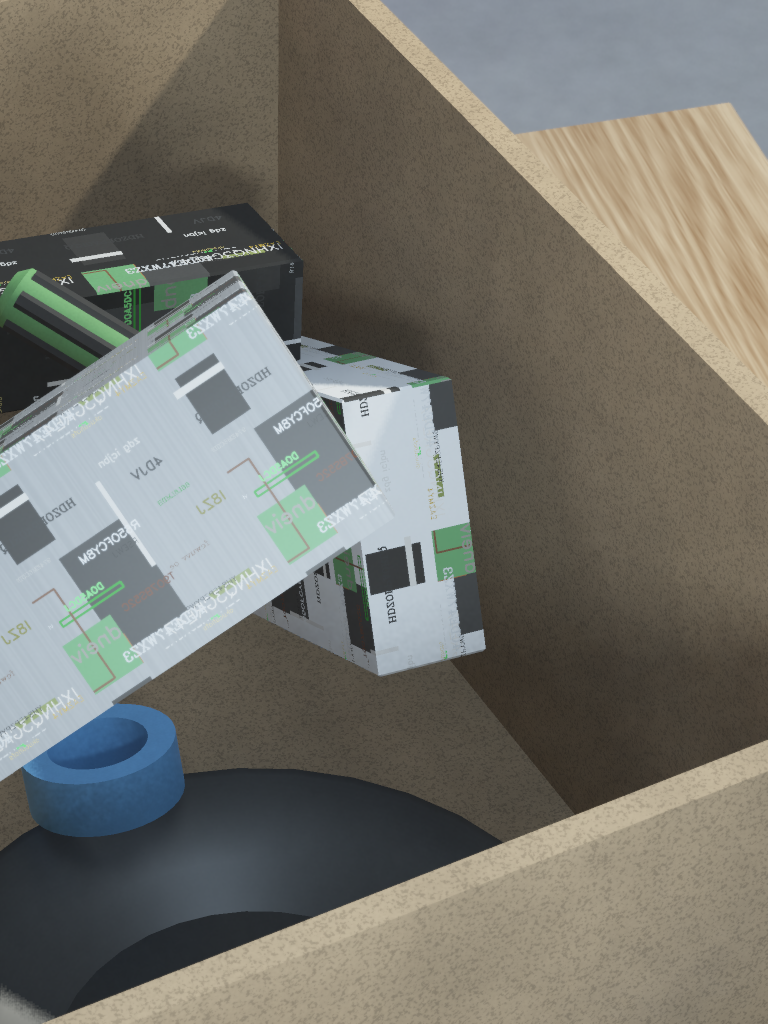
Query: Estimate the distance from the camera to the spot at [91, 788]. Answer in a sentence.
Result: Looking through the camera, the spot at [91, 788] is about 1020mm away.
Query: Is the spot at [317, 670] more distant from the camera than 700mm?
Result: yep
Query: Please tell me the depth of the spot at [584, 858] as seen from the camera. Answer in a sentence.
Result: The range from the camera to the spot at [584, 858] is 773mm.
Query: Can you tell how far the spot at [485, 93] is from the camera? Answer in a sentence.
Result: From the viewpoint of this photo, the spot at [485, 93] is 2575mm away.
